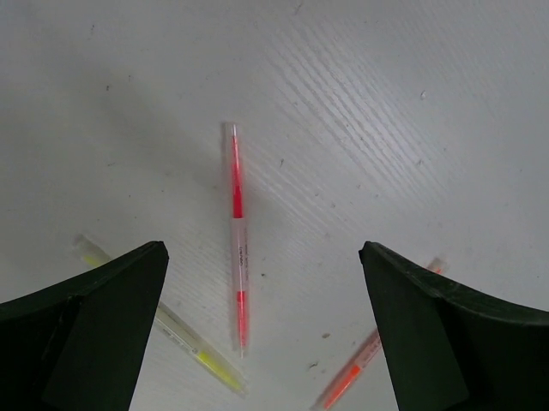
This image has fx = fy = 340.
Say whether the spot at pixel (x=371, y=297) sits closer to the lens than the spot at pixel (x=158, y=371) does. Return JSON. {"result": true}
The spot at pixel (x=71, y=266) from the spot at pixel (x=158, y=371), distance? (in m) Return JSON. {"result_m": 0.091}
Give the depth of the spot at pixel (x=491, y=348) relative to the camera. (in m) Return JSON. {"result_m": 0.061}
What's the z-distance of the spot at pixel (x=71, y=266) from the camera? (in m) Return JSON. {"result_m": 0.190}
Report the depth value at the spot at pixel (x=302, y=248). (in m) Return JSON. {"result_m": 0.215}
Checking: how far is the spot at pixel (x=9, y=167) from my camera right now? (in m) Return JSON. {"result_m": 0.168}
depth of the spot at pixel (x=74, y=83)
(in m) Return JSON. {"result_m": 0.162}
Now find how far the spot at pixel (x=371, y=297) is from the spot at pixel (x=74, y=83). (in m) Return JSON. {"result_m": 0.171}
